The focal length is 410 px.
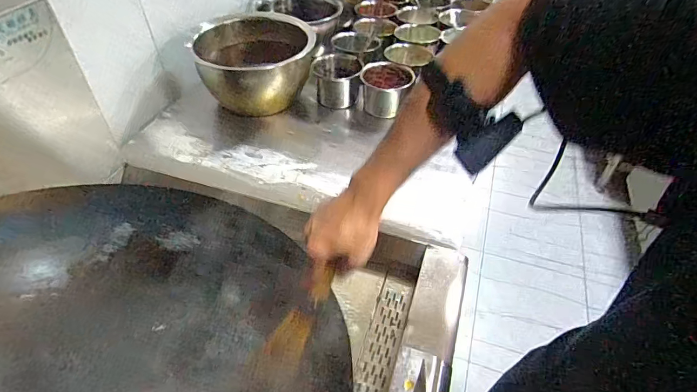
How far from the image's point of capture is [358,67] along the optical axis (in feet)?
3.54

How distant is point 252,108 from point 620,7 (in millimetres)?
822

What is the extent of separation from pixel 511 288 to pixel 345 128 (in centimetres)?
97.2

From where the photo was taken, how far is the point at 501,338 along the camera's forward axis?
1398 mm

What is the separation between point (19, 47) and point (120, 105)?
0.991 ft

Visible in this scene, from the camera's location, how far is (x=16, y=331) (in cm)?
55.1

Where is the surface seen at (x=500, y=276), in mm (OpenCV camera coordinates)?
(584, 311, 1569)

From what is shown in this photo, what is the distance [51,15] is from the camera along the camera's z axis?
2.145ft

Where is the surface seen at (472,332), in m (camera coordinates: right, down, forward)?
(0.427, 0.470, 1.402)

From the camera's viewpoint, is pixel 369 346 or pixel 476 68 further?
pixel 369 346

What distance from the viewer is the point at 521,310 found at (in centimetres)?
148.1

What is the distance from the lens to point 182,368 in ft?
1.86

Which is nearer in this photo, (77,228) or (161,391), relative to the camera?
(161,391)

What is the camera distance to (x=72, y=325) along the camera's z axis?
1.911 feet

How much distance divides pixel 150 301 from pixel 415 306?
1.351ft

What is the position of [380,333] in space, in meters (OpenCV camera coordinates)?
(0.054, 0.229, 0.678)

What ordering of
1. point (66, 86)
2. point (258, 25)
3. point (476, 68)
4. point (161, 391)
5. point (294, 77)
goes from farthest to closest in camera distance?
1. point (258, 25)
2. point (294, 77)
3. point (66, 86)
4. point (161, 391)
5. point (476, 68)

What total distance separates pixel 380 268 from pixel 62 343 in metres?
0.50

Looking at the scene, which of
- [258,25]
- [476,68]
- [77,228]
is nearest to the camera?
[476,68]

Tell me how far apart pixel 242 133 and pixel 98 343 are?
559mm

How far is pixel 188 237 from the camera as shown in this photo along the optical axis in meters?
0.67

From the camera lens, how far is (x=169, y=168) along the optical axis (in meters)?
0.96

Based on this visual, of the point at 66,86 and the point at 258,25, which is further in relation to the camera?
the point at 258,25
